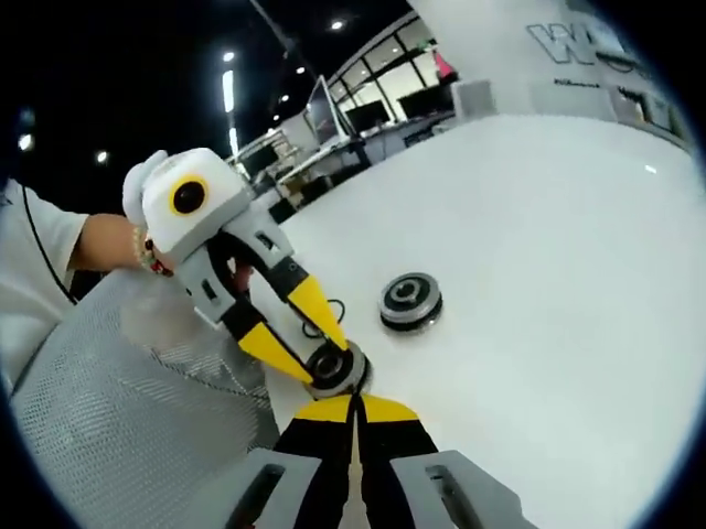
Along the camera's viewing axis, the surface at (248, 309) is 13.2 cm out.
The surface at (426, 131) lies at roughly 172.2 cm from the camera.
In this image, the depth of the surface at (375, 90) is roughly 295.1 cm.
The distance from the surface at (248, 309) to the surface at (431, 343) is 11.4 cm.
